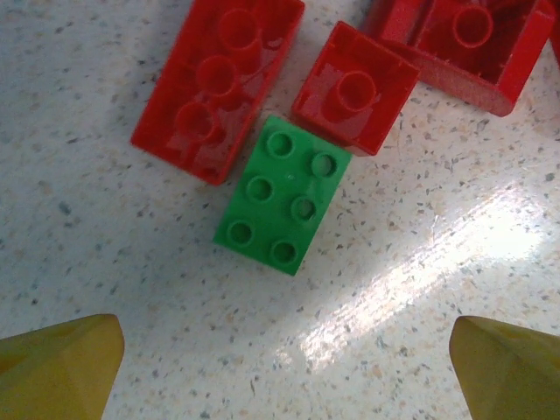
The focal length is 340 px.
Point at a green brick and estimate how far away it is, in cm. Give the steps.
Location: (282, 194)
Edge pixels: (253, 258), (311, 133)
Size in pixels = sqrt((311 - 253)^2 + (258 - 133)^2) = 138 px
Physical size ≈ 4.7 cm
Distance = focal length * physical size / size in pixels = 340 * 4.7 / 138 = 11.6 cm
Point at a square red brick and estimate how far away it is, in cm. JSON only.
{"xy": [354, 87], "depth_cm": 11.2}
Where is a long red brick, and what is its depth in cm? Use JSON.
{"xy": [220, 83], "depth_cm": 11.0}
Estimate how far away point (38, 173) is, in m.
0.13
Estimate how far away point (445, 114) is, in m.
0.13
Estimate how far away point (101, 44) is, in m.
0.13
